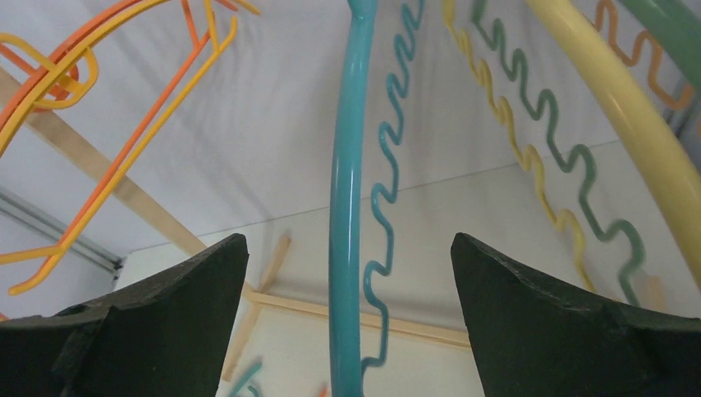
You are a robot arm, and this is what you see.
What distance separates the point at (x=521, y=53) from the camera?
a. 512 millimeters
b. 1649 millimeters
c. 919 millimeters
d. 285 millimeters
a.
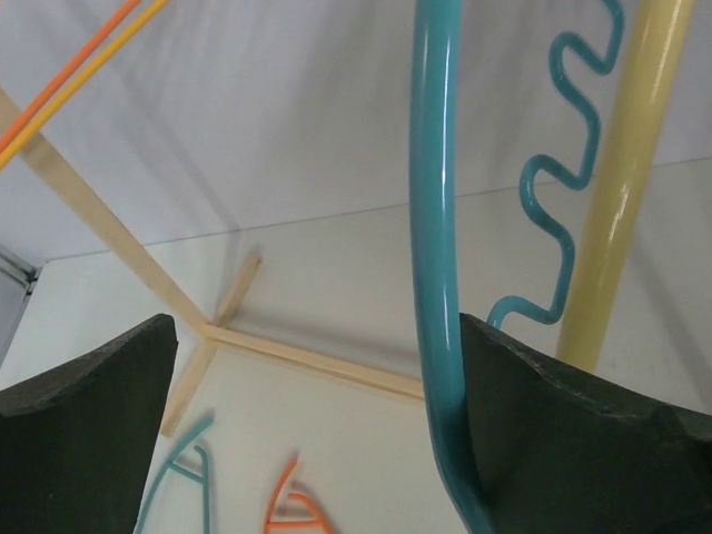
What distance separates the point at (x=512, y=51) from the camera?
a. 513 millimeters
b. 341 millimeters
a.
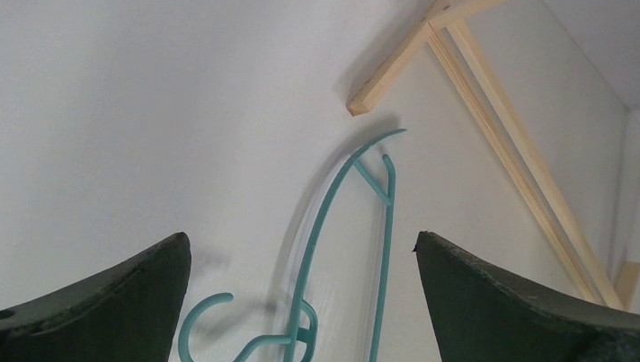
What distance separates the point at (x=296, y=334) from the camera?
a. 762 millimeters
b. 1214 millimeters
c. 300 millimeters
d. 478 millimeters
c.
